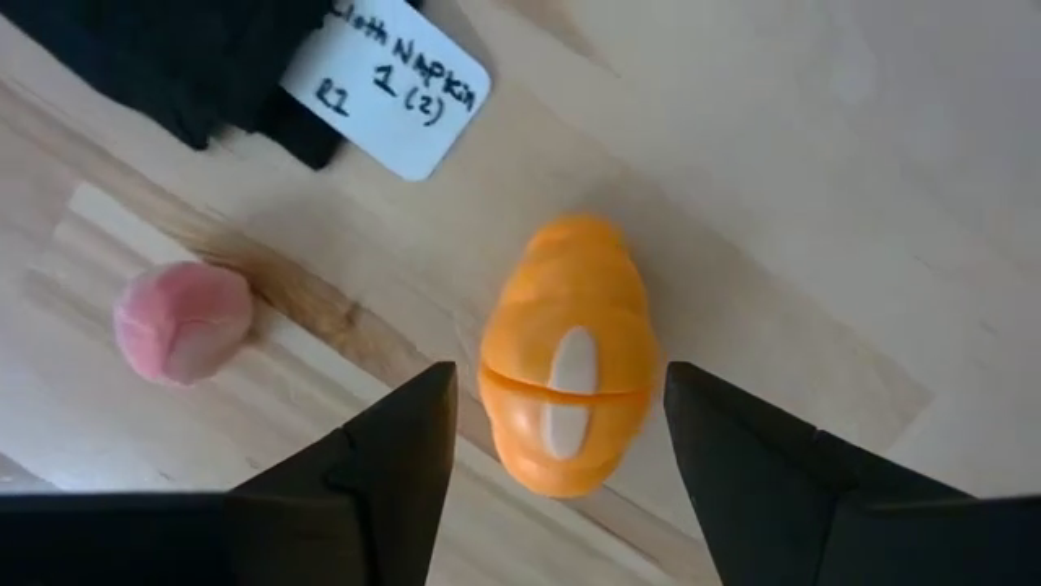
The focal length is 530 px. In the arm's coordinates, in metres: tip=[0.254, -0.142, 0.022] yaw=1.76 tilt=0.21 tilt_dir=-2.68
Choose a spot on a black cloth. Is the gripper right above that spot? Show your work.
Black cloth: at (197, 57)
Spot straight below the gripper: (571, 384)
Gap right in the image ≈ -0.092 m
Gap up in the image ≈ 0.076 m
Image right, in the arm's axes = (cos(yaw), sin(yaw)) = (cos(1.76), sin(1.76)) = (-0.188, 0.982)
Image up, in the arm's axes = (-sin(yaw), cos(yaw)) = (-0.982, -0.188)
Move = gap right × image right + gap up × image up = -0.092 × (-0.188, 0.982) + 0.076 × (-0.982, -0.188) = (-0.057, -0.105) m
Target = tip + move = (0.254, -0.142) + (-0.057, -0.105) = (0.197, -0.247) m
Distance to move = √((-0.057)² + (-0.105)²) = 0.119 m
Lined up (within 0.02 m)? 0.119 ≥ 0.02, so no
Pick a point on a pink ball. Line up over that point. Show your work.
Pink ball: at (184, 319)
Spot straight below the gripper: (571, 384)
Gap right in the image ≈ -0.091 m
Gap up in the image ≈ 0.012 m
Image right, in the arm's axes = (cos(yaw), sin(yaw)) = (cos(1.76), sin(1.76)) = (-0.188, 0.982)
Image up, in the arm's axes = (-sin(yaw), cos(yaw)) = (-0.982, -0.188)
Move = gap right × image right + gap up × image up = -0.091 × (-0.188, 0.982) + 0.012 × (-0.982, -0.188) = (0.005, -0.092) m
Target = tip + move = (0.254, -0.142) + (0.005, -0.092) = (0.259, -0.234) m
Distance to move = √(0.005² + (-0.092)²) = 0.092 m
Lined up before the move (within 0.02 m)? 0.092 ≥ 0.02, so no
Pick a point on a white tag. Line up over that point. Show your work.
White tag: at (409, 85)
Spot straight below the gripper: (571, 384)
Gap right in the image ≈ -0.041 m
Gap up in the image ≈ 0.070 m
Image right, in the arm's axes = (cos(yaw), sin(yaw)) = (cos(1.76), sin(1.76)) = (-0.188, 0.982)
Image up, in the arm's axes = (-sin(yaw), cos(yaw)) = (-0.982, -0.188)
Move = gap right × image right + gap up × image up = -0.041 × (-0.188, 0.982) + 0.070 × (-0.982, -0.188) = (-0.061, -0.053) m
Target = tip + move = (0.254, -0.142) + (-0.061, -0.053) = (0.193, -0.195) m
Distance to move = √((-0.061)² + (-0.053)²) = 0.081 m
Lined up before the move (within 0.02 m)? 0.081 ≥ 0.02, so no
